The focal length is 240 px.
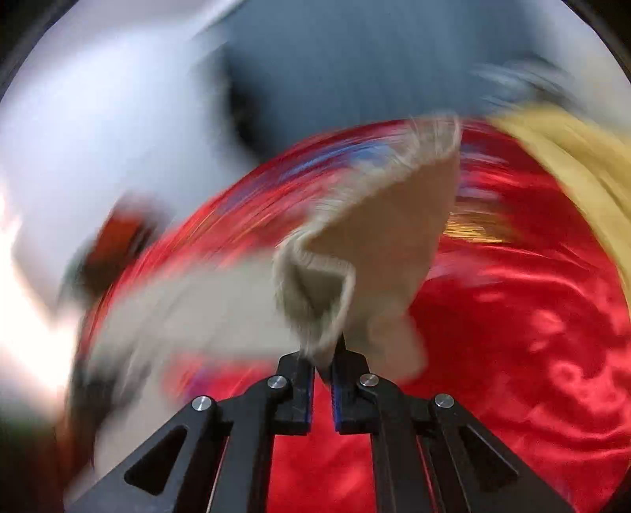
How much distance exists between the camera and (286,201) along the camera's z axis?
0.564 metres

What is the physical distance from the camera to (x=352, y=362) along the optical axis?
0.291 ft

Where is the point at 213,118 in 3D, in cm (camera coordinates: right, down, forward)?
(-129.9, -197.5, 242.9)

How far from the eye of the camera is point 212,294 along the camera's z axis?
370 mm

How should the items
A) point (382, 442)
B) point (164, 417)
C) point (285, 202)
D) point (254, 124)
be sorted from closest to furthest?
1. point (382, 442)
2. point (164, 417)
3. point (285, 202)
4. point (254, 124)

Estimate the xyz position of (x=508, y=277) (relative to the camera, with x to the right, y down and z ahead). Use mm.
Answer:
(196, 1, 196)

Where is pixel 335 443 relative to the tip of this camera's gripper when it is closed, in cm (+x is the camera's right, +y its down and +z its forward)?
(1.3, 9.0, 2.6)

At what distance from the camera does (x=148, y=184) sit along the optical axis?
2085 millimetres

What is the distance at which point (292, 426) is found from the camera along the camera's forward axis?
0.061 meters

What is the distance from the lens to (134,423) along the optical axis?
0.214 m

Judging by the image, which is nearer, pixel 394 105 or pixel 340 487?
pixel 340 487

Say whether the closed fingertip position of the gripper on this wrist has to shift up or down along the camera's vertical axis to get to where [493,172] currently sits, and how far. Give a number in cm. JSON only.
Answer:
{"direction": "up", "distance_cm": 23.3}

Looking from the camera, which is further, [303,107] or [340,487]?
[303,107]

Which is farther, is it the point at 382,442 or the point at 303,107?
the point at 303,107

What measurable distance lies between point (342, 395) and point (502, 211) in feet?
1.127

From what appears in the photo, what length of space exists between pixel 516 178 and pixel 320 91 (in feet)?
6.739

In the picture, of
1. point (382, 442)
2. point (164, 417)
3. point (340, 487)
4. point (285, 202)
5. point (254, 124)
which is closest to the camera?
point (382, 442)

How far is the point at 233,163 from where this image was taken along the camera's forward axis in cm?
276.5

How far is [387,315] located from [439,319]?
0.093 meters

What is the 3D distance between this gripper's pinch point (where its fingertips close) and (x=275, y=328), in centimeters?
15.3

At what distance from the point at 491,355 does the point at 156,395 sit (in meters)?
0.369

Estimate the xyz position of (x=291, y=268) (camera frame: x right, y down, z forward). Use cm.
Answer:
(-0.9, -0.2, 8.6)

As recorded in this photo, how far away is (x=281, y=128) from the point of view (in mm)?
2167

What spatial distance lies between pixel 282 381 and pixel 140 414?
0.304m

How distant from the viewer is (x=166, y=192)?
221.3cm

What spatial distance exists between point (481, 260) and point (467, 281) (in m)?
0.037

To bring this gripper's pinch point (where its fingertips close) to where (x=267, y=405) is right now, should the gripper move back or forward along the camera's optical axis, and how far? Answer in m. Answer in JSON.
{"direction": "back", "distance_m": 0.066}
